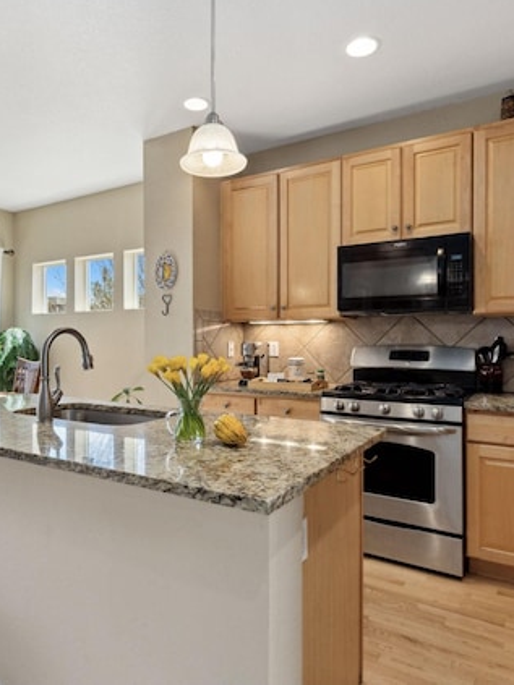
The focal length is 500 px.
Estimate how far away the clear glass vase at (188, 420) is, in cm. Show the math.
Edge pixels: (185, 400), (185, 444)
Real span ≈ 13.4 cm
Span in pixels = 444 − 400 = 44 px
Depth = focal length × real span ÷ span in pixels = 500 × 13.4 ÷ 44 = 152.3 cm
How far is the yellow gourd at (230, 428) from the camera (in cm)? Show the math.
Edge pixels: (212, 430), (247, 430)
Real span ≈ 9.7 cm
Span in pixels = 247 − 212 = 35 px
Depth = focal length × real span ÷ span in pixels = 500 × 9.7 ÷ 35 = 138.6 cm
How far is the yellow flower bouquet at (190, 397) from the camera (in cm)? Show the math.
Edge pixels: (197, 353), (197, 442)
Real span ≈ 26.4 cm
Span in pixels = 442 − 353 = 89 px
Depth = focal length × real span ÷ span in pixels = 500 × 26.4 ÷ 89 = 148.3 cm
